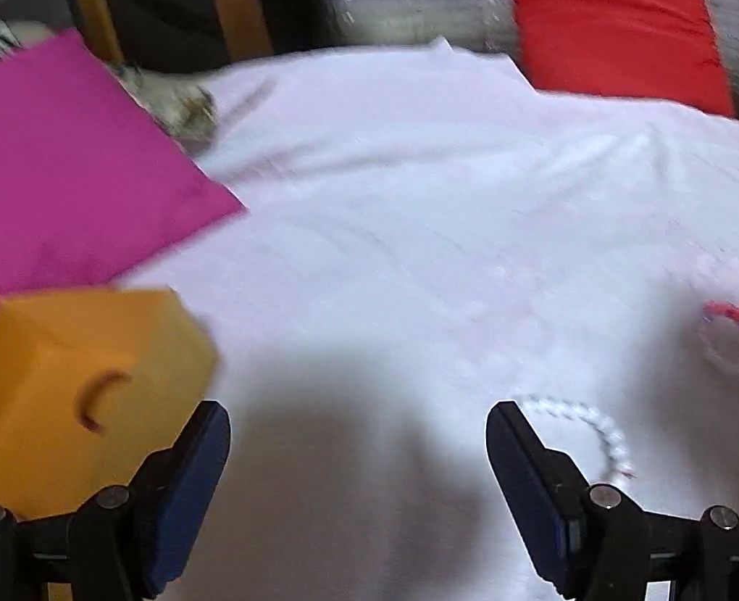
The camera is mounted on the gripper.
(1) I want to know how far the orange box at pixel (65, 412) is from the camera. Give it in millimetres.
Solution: 251 millimetres
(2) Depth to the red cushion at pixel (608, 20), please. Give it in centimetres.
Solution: 56.9 centimetres
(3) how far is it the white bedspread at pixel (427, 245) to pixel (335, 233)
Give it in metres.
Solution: 0.082 metres
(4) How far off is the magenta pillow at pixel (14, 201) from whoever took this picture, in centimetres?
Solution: 29.6 centimetres
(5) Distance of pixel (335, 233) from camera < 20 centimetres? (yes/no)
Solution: No
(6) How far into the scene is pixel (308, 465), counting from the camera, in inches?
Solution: 8.2 inches
